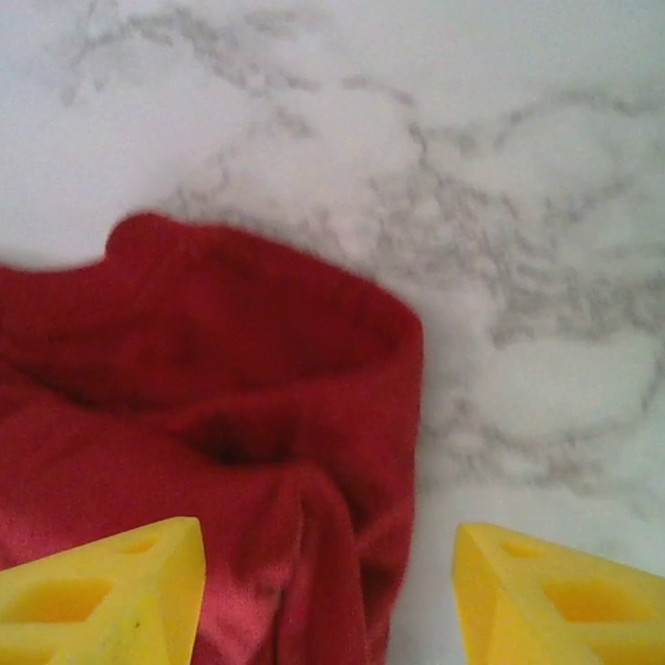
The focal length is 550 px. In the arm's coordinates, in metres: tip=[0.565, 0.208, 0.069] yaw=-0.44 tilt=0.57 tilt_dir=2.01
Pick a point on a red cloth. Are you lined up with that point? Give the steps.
Red cloth: at (209, 374)
Going straight down, the gripper lands at: (396, 486)
Gap right in the picture ≈ -0.057 m
Gap up in the picture ≈ 0.021 m
Picture right, in the arm's axes = (cos(yaw), sin(yaw)) = (cos(-0.44), sin(-0.44)) = (0.905, -0.426)
Picture up, in the arm's axes = (-sin(yaw), cos(yaw)) = (0.426, 0.905)
Move = gap right × picture right + gap up × picture up = -0.057 × (0.905, -0.426) + 0.021 × (0.426, 0.905) = (-0.043, 0.043) m
Target = tip + move = (0.565, 0.208) + (-0.043, 0.043) = (0.522, 0.251) m
Length of the move = √((-0.043)² + 0.043²) = 0.061 m
Lined up (within 0.02 m)? 0.061 ≥ 0.02, so no
